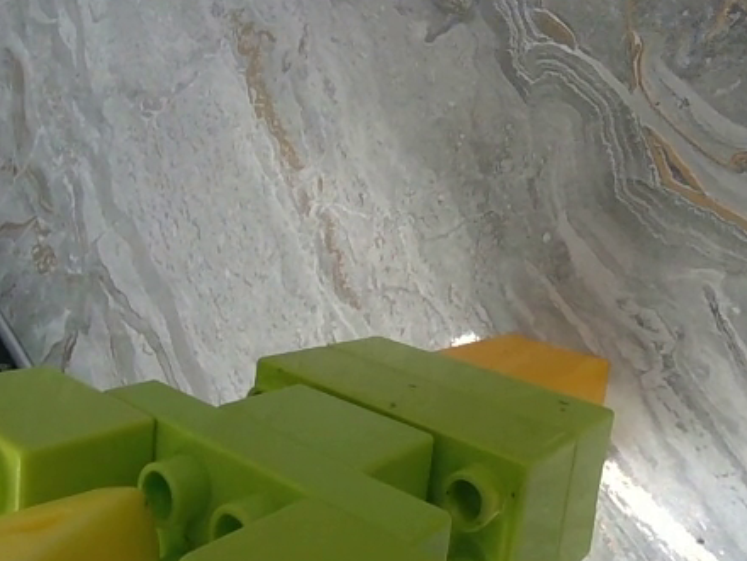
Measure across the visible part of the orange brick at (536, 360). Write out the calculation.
Actual size ≈ 3.6 cm
Endpoints: (475, 341), (606, 383)
Size in pixels = √((606 - 475)² + (383 - 341)²) = 138 px
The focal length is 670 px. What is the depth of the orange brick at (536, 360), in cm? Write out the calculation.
Distance = focal length · actual size / size in pixels = 670 · 3.6 / 138 = 17.5 cm
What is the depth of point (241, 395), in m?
0.255
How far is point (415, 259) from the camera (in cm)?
20.8
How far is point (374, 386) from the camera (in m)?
0.126
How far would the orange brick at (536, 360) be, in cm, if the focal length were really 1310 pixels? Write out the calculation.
Distance = focal length · actual size / size in pixels = 1310 · 3.6 / 138 = 34.2 cm
